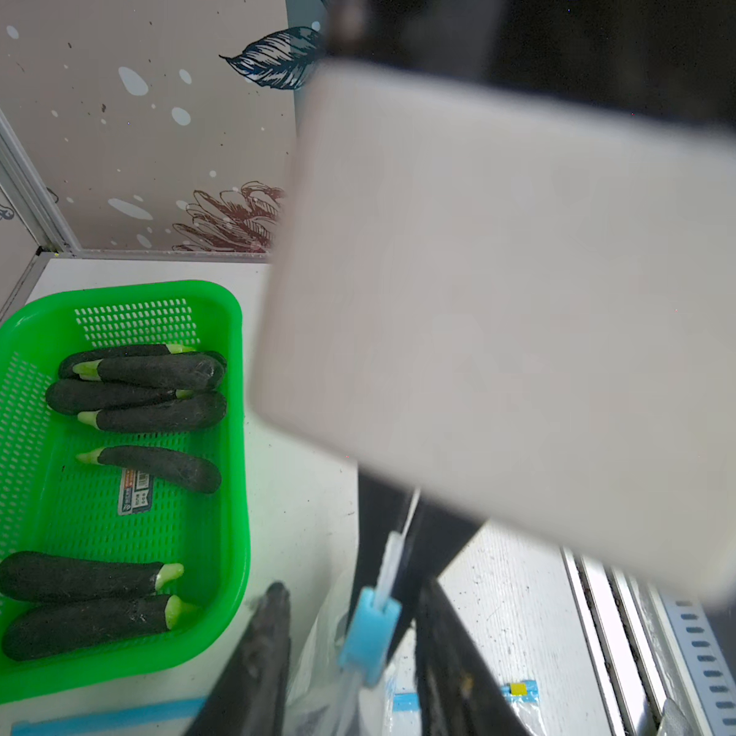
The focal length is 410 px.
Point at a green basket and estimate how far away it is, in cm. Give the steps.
Pixel: (16, 497)
Opposite edges: (52, 296), (67, 688)
Apparent span = √((67 − 52)² + (688 − 296)²) = 392 px
Actual span ≈ 37.7 cm
Depth = focal length × actual span / apparent span = 410 × 37.7 / 392 = 39.4 cm
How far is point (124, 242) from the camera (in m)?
0.732
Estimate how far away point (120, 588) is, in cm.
38.3
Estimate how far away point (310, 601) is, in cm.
41.1
